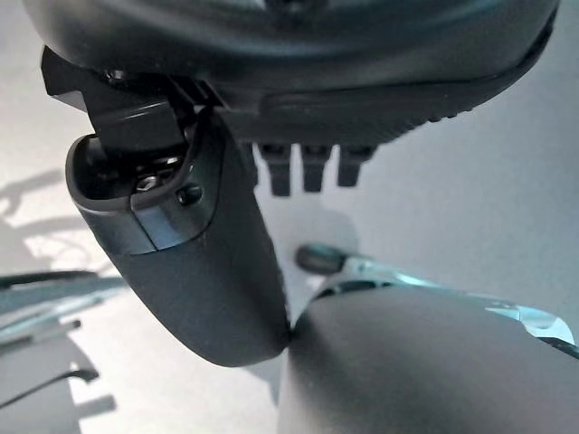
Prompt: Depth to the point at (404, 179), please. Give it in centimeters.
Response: approximately 60.8 cm

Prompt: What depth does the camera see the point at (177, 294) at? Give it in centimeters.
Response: approximately 6.9 cm

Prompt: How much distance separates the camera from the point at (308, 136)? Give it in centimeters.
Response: approximately 8.8 cm

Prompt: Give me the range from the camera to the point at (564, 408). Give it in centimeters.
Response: approximately 8.5 cm

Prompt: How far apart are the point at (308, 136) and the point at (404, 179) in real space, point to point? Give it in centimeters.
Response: approximately 58.3 cm

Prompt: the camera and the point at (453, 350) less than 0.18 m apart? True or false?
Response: true

